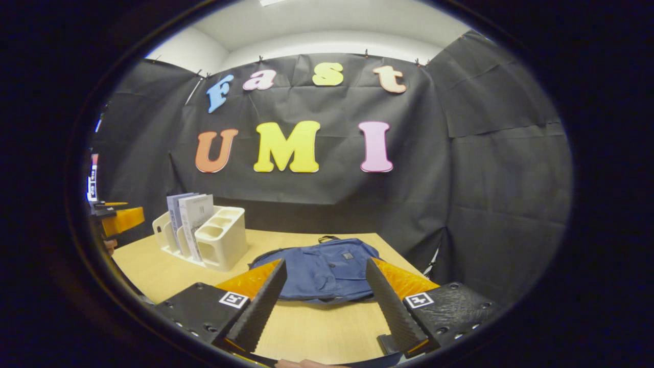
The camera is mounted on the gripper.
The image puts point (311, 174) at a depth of 825 mm.
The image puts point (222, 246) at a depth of 390 mm.
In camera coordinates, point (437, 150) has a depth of 738 mm.
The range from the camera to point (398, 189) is 821 mm.
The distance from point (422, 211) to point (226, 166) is 1141 mm.
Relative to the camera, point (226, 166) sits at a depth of 837 mm.
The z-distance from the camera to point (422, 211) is 807 mm.
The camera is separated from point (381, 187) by 819 mm.
